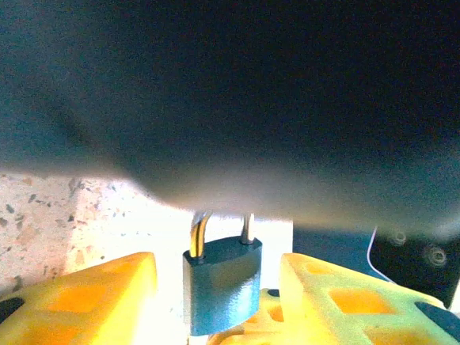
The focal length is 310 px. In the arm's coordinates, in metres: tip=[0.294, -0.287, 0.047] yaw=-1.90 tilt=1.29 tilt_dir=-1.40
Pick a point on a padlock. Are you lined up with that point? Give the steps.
Padlock: at (221, 286)
Spot straight below the gripper: (217, 267)
Error right in the image ≈ -0.007 m
Error up in the image ≈ -0.002 m
Image right, in the arm's axes = (cos(yaw), sin(yaw)) = (cos(-1.90), sin(-1.90)) = (-0.323, -0.946)
Image up, in the arm's axes = (-sin(yaw), cos(yaw)) = (0.946, -0.323)
Move = error right × image right + error up × image up = -0.007 × (-0.323, -0.946) + (-0.002) × (0.946, -0.323) = (0.000, 0.007) m
New position = tip + move = (0.294, -0.287) + (0.000, 0.007) = (0.294, -0.280) m
Length of the move = √(0.000² + 0.007²) = 0.007 m
Lined up (within 0.02 m)? 0.007 < 0.02, so yes
